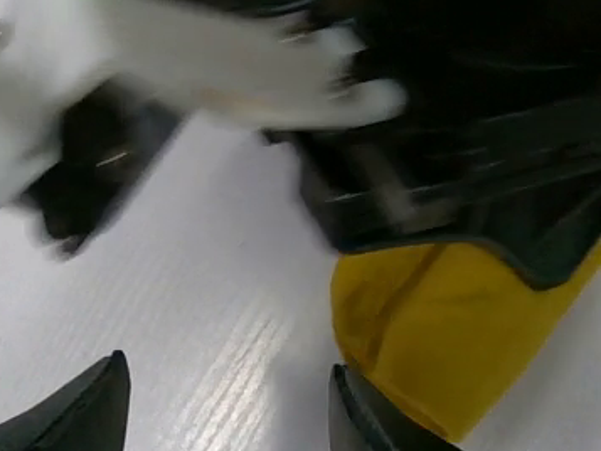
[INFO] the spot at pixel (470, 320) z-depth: 0.215m.
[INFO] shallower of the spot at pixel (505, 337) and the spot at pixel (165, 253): The spot at pixel (505, 337).
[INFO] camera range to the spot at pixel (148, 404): 0.254m.
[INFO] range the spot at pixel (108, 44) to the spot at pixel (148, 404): 0.182m.
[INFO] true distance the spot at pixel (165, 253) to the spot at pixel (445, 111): 0.169m.
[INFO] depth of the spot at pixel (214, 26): 0.124m.
